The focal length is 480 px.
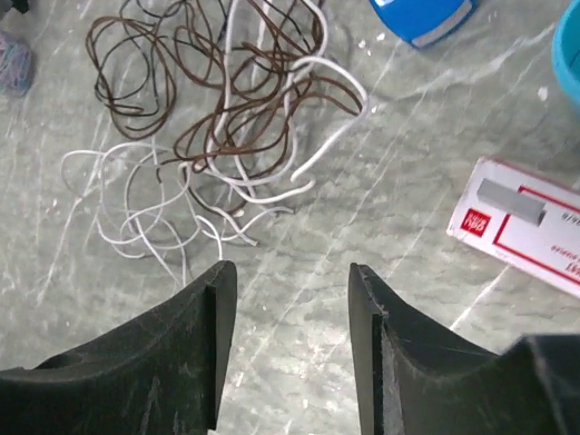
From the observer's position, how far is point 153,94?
13.59 inches

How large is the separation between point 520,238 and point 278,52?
168mm

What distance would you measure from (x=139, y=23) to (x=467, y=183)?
26.4 centimetres

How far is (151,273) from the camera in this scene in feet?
1.14

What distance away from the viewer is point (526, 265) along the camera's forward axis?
0.627ft

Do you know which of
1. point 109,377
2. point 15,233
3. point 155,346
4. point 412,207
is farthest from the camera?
point 15,233

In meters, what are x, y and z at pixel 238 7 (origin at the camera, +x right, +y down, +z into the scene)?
(-0.031, -0.130, 0.299)

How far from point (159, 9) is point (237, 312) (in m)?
0.22

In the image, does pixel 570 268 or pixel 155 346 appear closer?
pixel 155 346

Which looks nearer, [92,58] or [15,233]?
[92,58]

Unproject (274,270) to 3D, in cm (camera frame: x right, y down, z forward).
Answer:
(-0.9, 3.1, 28.3)

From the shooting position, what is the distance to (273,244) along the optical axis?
284 mm

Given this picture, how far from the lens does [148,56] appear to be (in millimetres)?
347

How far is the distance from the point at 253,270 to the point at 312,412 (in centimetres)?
8.7

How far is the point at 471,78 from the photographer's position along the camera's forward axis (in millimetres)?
218

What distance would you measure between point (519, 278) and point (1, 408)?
20.7 cm

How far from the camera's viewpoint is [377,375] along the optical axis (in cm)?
8.2

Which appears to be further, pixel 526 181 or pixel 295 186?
pixel 295 186

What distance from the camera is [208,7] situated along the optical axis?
1.026 feet

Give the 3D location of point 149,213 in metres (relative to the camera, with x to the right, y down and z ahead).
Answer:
(-0.099, -0.003, 0.347)

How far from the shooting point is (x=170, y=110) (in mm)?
334

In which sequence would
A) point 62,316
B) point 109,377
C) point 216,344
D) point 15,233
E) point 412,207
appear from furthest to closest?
1. point 15,233
2. point 62,316
3. point 412,207
4. point 216,344
5. point 109,377

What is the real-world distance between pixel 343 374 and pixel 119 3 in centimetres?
31.0
